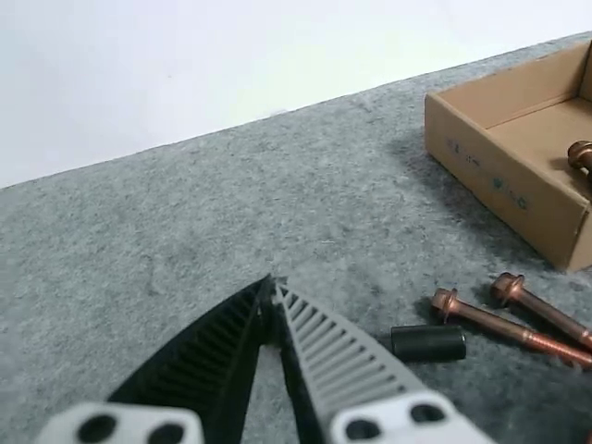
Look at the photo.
ok so the sleeve at (427, 343) and the spot at (477, 175), which one is further away from the camera in this shot
Answer in JSON.
Answer: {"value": "spot at (477, 175)"}
ok so the spot at (155, 64) and the spot at (202, 228), which one is further away from the camera in this shot
Answer in JSON.
Answer: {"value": "spot at (155, 64)"}
ok so the spot at (248, 280) and the spot at (580, 309), which one is further away from the camera in this shot
Answer in JSON.
Answer: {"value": "spot at (248, 280)"}
Please report the distance between the lens and the spot at (522, 280). [inches] Answer in JSON.
Answer: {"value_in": 8.6}
need distance the spot at (477, 175) to the sleeve at (427, 343)
[inches] Answer in JSON.
Answer: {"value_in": 5.2}
Work out how far the spot at (577, 267) is from the camera's viewpoint. [inches] Answer in JSON.
Answer: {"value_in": 8.9}
